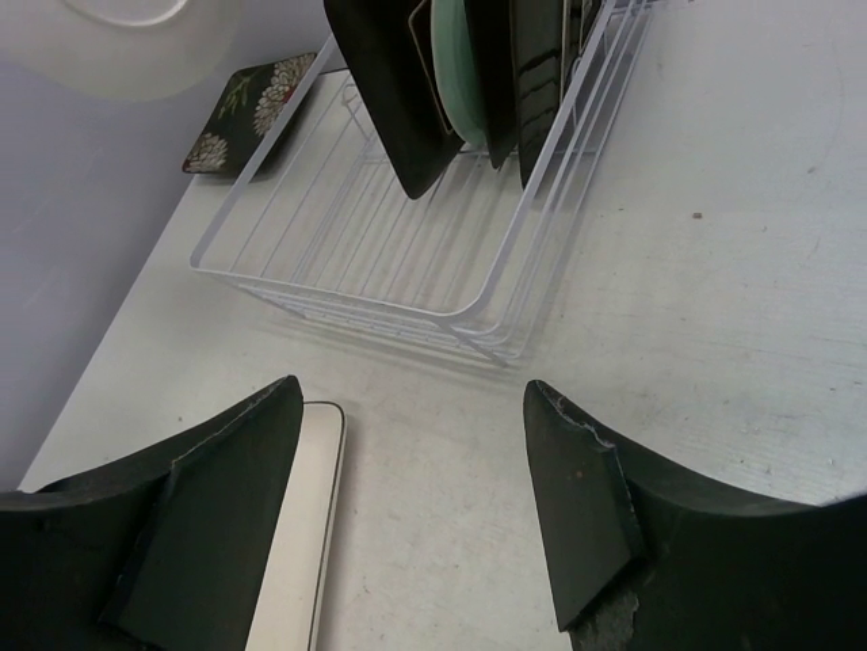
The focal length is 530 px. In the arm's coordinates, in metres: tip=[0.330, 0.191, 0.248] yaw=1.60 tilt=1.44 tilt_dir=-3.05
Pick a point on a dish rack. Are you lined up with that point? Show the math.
Dish rack: at (447, 271)
Where the gripper would land if lowered straight down: (605, 531)
Gap right in the image ≈ -0.100 m
Gap up in the image ≈ 0.227 m
Image right, in the arm's axes = (cos(yaw), sin(yaw)) = (cos(1.60), sin(1.60)) = (-0.029, 1.000)
Image up, in the arm's axes = (-sin(yaw), cos(yaw)) = (-1.000, -0.029)
Move = gap right * image right + gap up * image up = -0.100 * (-0.029, 1.000) + 0.227 * (-1.000, -0.029) = (-0.224, -0.107) m
Goal = tip + move = (0.330, 0.191) + (-0.224, -0.107) = (0.106, 0.084) m
Length of the move = sqrt((-0.224)^2 + (-0.107)^2) = 0.248 m
Lined up (within 0.02 m)? 0.248 >= 0.02, so no
